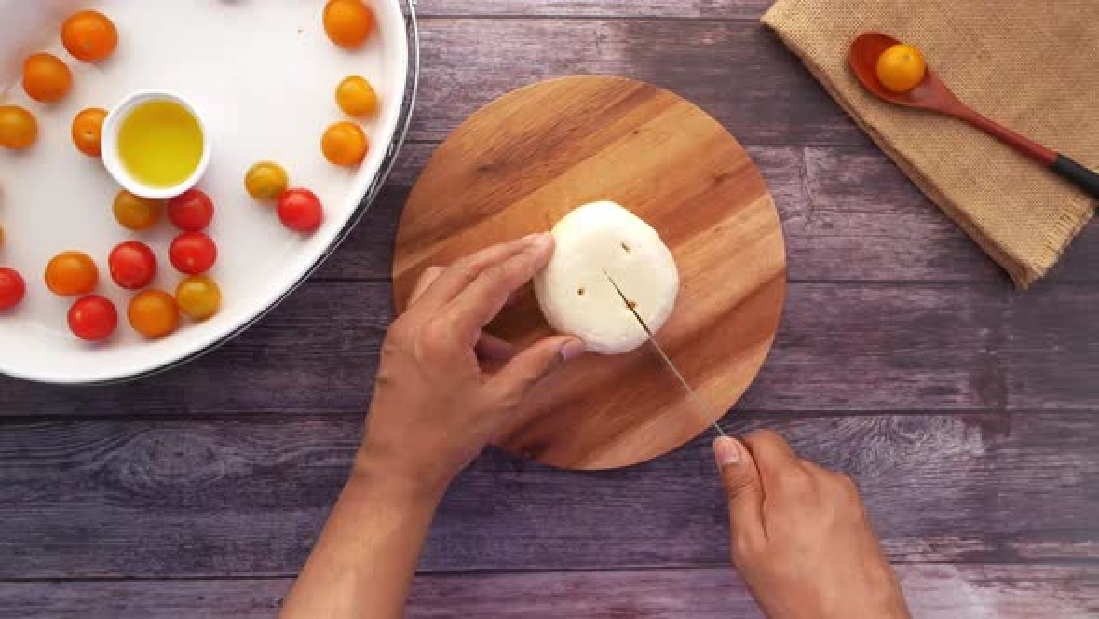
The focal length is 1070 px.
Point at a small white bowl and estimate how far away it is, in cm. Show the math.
Pixel: (114, 153)
Opposite edges: (116, 105), (183, 191)
Size in pixels = √((183 - 116)² + (191 - 105)²) = 109 px
Real size ≈ 6.4 cm
Depth = focal length · real size / size in pixels = 1070 · 6.4 / 109 = 62.8 cm
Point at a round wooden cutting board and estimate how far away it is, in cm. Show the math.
Pixel: (647, 181)
Opposite edges: (513, 92), (714, 420)
Size in pixels = √((714 - 513)² + (420 - 92)²) = 385 px
Real size ≈ 24.3 cm
Depth = focal length · real size / size in pixels = 1070 · 24.3 / 385 = 67.5 cm
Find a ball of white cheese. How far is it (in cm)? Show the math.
Pixel: (591, 286)
Opposite edges: (596, 202), (617, 353)
Size in pixels = √((617 - 596)² + (353 - 202)²) = 152 px
Real size ≈ 9.2 cm
Depth = focal length · real size / size in pixels = 1070 · 9.2 / 152 = 64.8 cm
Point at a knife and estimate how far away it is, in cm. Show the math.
Pixel: (665, 357)
Opposite edges: (604, 269), (723, 435)
Size in pixels = √((723 - 604)² + (435 - 269)²) = 204 px
Real size ≈ 12.9 cm
Depth = focal length · real size / size in pixels = 1070 · 12.9 / 204 = 67.7 cm
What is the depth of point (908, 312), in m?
0.743
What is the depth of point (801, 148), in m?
0.736
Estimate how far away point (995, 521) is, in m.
0.753
